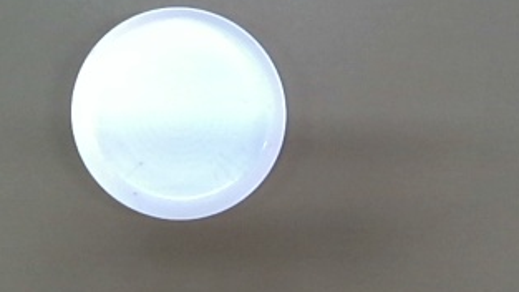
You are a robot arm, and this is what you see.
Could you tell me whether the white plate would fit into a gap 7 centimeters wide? No
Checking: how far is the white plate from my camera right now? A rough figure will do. Roughly 57 centimeters
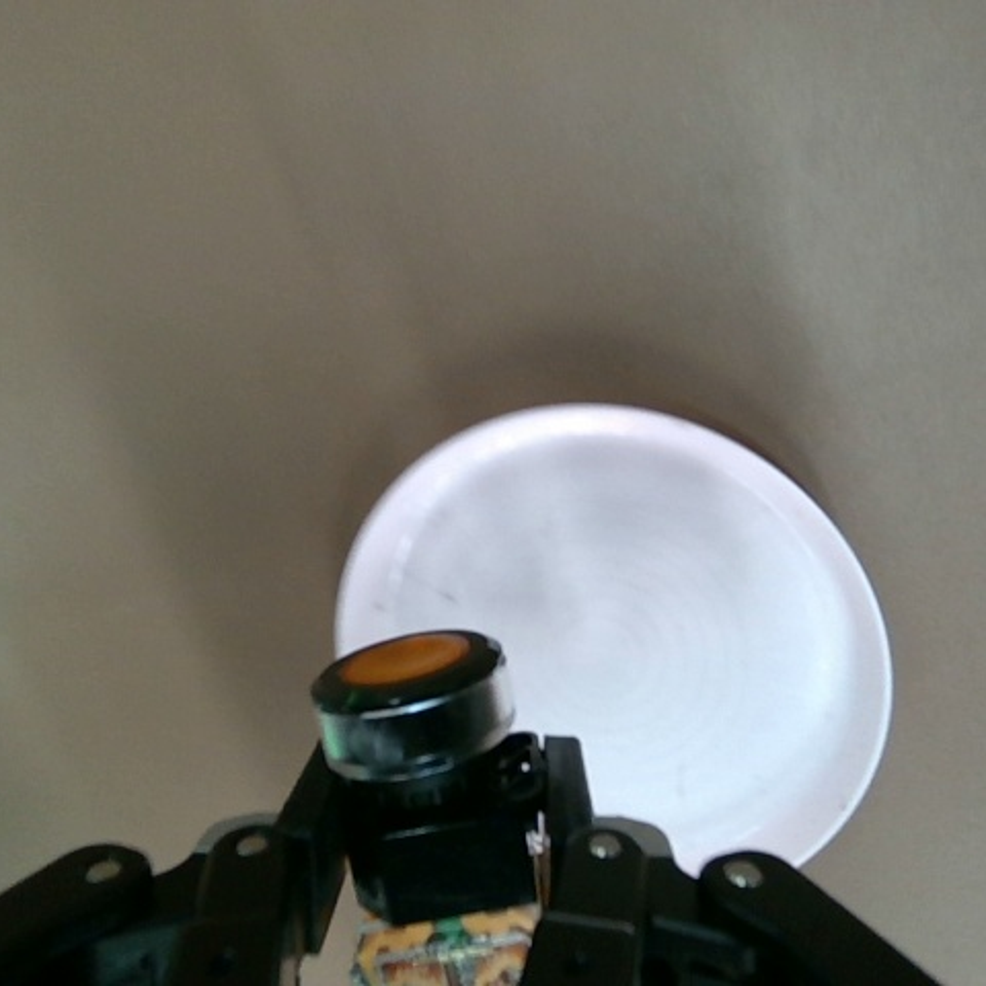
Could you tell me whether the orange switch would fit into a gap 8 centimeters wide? Yes
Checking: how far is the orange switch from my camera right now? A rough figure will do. Roughly 13 centimeters
